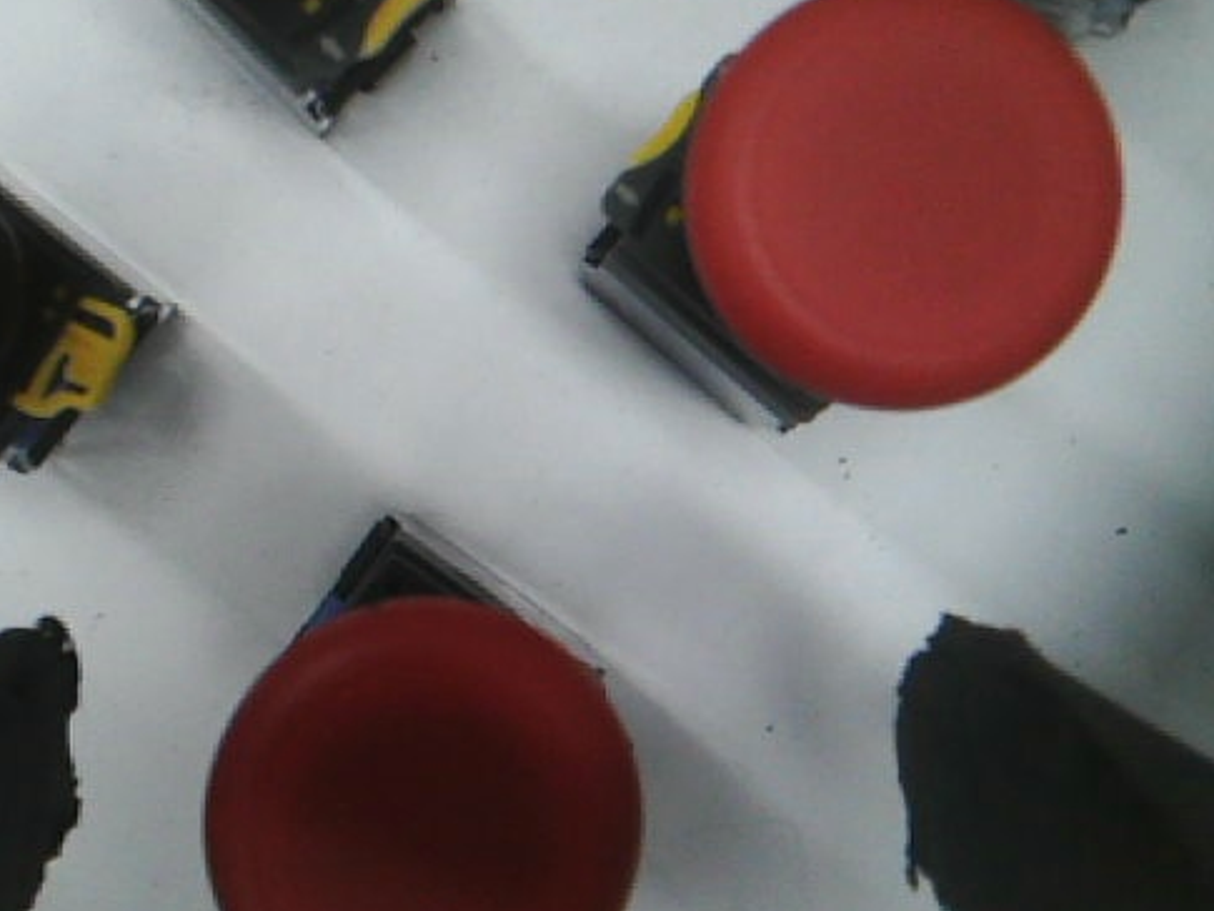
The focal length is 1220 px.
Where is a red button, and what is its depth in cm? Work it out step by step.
Location: (907, 158)
Edges: (687, 191), (1120, 191)
Size in the image = 1120 - 687 = 433 px
Physical size: about 3.8 cm
Depth = focal length * physical size / size in the image = 1220 * 3.8 / 433 = 10.7 cm
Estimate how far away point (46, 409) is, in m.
0.143
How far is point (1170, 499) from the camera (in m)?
0.183
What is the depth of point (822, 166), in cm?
10.6
